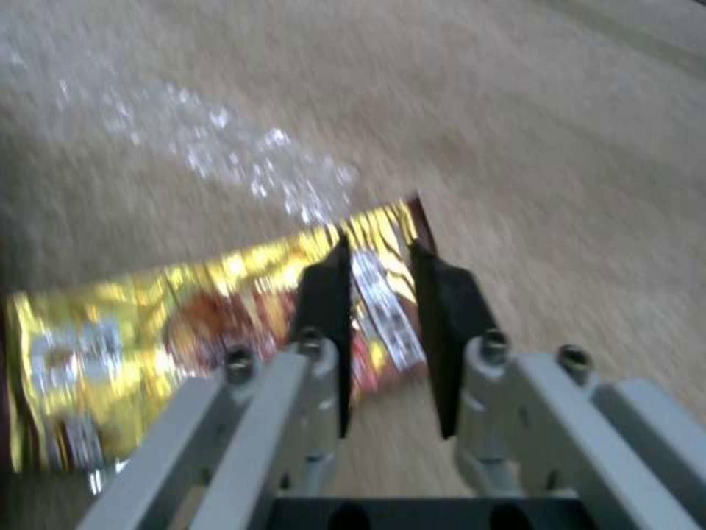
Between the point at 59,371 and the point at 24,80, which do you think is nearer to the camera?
the point at 59,371

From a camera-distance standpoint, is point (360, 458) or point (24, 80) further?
point (24, 80)

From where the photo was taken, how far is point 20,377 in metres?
0.158

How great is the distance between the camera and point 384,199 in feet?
0.788

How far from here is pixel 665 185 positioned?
29.7 cm

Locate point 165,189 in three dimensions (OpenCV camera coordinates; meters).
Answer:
(-0.114, -0.036, 0.214)

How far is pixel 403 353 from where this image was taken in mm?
194

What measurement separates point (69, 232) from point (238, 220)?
89 millimetres

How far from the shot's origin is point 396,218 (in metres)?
0.229

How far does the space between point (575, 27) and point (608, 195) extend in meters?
0.197

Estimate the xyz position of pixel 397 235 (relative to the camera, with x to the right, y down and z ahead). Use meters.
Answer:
(0.027, -0.016, 0.224)

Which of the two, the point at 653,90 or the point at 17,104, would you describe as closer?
the point at 17,104

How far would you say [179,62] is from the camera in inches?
10.33

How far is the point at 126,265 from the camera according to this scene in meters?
0.192

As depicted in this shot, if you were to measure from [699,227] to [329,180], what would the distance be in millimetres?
291

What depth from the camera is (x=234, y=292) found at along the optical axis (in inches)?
7.34

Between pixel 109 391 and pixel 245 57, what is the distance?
0.205 m
